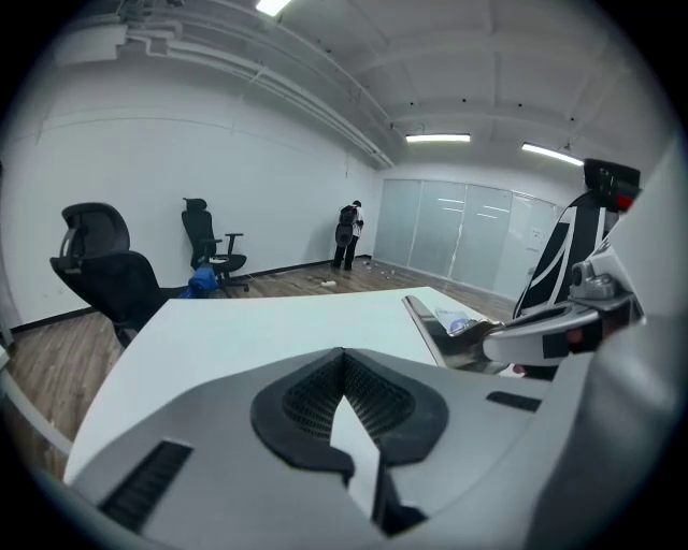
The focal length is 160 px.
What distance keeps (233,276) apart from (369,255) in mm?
3786

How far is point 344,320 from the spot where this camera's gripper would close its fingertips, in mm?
268

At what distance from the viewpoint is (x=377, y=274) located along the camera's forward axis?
351.0 cm

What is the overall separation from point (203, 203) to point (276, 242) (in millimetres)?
1263

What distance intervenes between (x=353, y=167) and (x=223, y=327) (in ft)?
13.698

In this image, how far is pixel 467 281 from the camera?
3431mm

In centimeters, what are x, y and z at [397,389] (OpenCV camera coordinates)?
(2.3, 5.0, 5.8)

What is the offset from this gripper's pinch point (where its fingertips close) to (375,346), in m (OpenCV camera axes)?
(0.057, 0.092, 0.186)

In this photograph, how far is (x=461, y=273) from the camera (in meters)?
3.494

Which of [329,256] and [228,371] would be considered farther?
[329,256]

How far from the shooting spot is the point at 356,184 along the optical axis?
374.0 cm

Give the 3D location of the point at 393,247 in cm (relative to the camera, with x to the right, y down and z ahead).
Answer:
(147.7, -69.7, 449.4)

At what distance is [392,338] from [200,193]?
7.911 ft

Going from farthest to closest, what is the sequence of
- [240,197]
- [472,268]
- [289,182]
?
[472,268] → [289,182] → [240,197]

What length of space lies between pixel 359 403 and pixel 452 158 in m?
5.054

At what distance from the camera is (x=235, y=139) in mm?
1534

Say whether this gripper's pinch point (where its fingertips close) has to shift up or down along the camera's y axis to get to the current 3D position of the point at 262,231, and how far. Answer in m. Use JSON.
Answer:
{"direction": "up", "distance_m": 0.679}

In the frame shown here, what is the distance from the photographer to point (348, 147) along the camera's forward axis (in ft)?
10.395

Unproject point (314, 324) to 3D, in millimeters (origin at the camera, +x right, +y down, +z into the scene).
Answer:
(-61, 116, 339)

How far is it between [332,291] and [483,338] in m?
2.248

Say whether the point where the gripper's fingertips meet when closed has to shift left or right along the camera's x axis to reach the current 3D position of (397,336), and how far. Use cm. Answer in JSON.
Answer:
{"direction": "right", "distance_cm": 11.1}

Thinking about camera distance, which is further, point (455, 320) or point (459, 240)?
point (459, 240)

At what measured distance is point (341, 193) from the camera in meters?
3.441

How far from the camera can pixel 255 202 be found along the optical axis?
208.6 centimetres

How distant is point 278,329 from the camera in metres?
0.308

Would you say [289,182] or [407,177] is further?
[407,177]

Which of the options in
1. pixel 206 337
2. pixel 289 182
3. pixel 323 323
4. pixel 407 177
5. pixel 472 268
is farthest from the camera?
pixel 407 177
